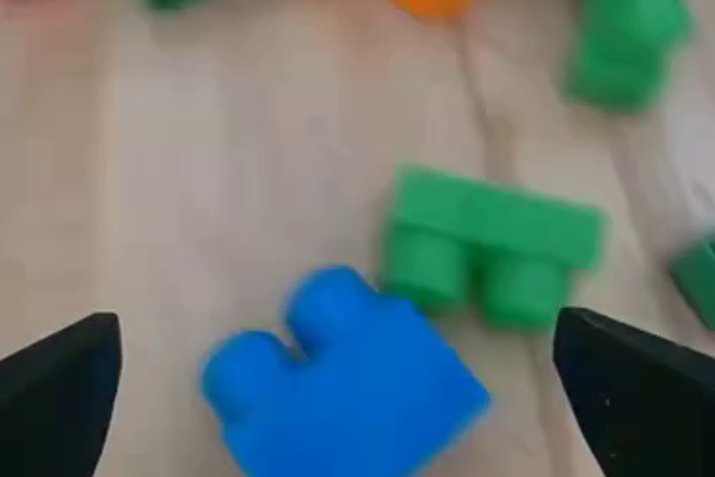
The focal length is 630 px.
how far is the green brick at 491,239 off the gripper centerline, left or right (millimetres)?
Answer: right 52 millimetres
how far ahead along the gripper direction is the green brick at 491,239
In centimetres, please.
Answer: 7.3 centimetres
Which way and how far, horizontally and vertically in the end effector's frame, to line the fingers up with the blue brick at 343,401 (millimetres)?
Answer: right 7 millimetres / down 46 millimetres
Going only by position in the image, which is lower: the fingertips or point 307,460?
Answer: point 307,460
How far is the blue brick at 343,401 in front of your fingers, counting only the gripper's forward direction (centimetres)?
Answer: 4.3 centimetres
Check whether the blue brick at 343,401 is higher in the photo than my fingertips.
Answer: no
